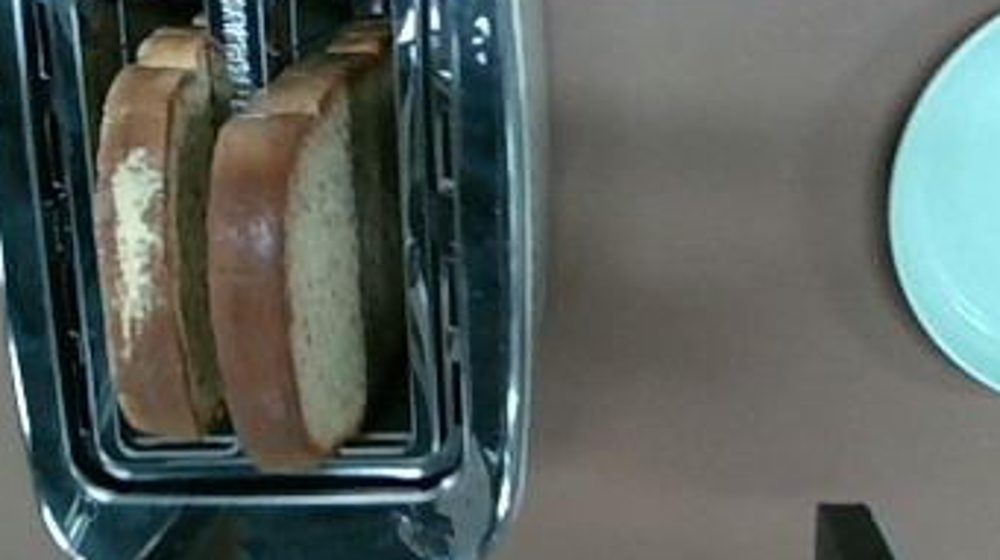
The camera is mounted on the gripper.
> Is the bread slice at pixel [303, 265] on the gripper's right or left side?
Left.
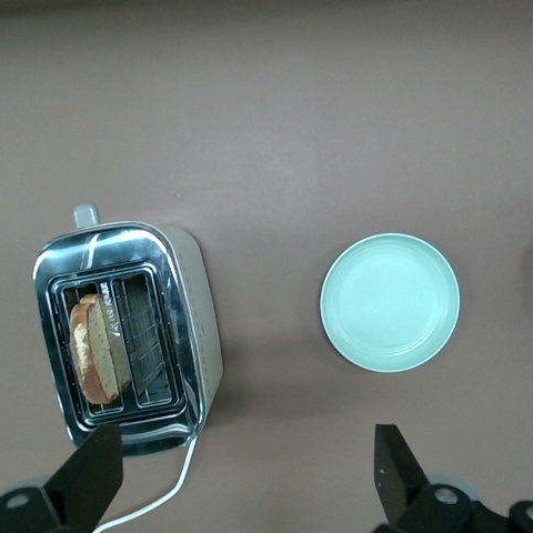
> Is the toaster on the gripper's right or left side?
Left.
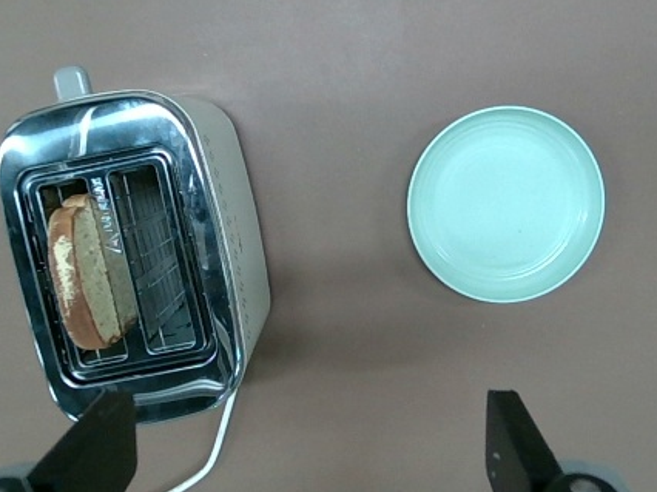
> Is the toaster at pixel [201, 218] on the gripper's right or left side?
Left.
